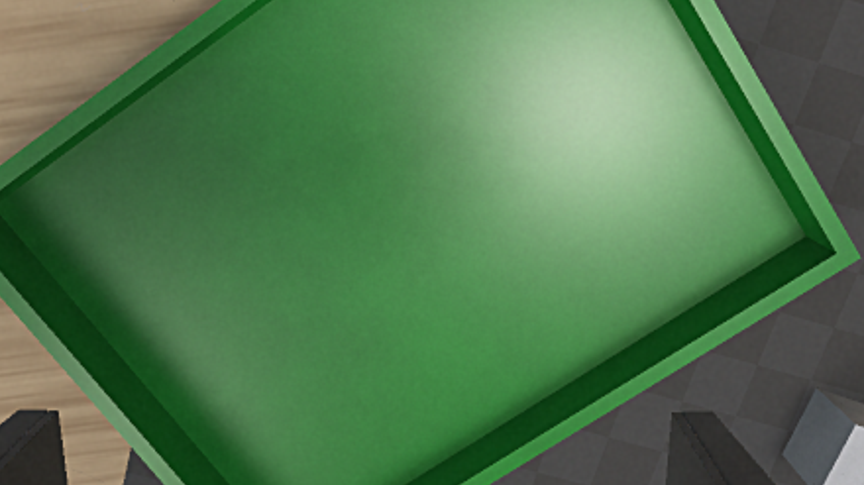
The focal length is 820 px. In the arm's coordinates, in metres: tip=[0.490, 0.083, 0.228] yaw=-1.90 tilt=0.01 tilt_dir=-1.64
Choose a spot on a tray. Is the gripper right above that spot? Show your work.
Tray: pixel (411, 197)
Where the gripper would land: (401, 215)
Error right in the image ≈ 0.004 m
Error up in the image ≈ 0.007 m
Image right, in the arm's axes = (cos(yaw), sin(yaw)) = (cos(-1.90), sin(-1.90)) = (-0.323, -0.946)
Image up, in the arm's axes = (-sin(yaw), cos(yaw)) = (0.946, -0.323)
Move = error right × image right + error up × image up = 0.004 × (-0.323, -0.946) + 0.007 × (0.946, -0.323) = (0.005, -0.006) m
Goal = tip + move = (0.490, 0.083) + (0.005, -0.006) = (0.495, 0.077) m
Distance to move = √(0.005² + (-0.006)²) = 0.008 m
Lined up (within 0.02 m)? 0.008 < 0.02, so yes
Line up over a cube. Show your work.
Cube: pixel (855, 454)
Where the gripper would land: (401, 215)
Error right in the image ≈ 0.155 m
Error up in the image ≈ -0.077 m
Image right, in the arm's axes = (cos(yaw), sin(yaw)) = (cos(-1.90), sin(-1.90)) = (-0.323, -0.946)
Image up, in the arm's axes = (-sin(yaw), cos(yaw)) = (0.946, -0.323)
Move = error right × image right + error up × image up = 0.155 × (-0.323, -0.946) + (-0.077) × (0.946, -0.323) = (-0.123, -0.122) m
Goal = tip + move = (0.490, 0.083) + (-0.123, -0.122) = (0.367, -0.039) m
Distance to move = √((-0.123)² + (-0.122)²) = 0.173 m
Lined up before the move (within 0.02 m)? 0.173 ≥ 0.02, so no
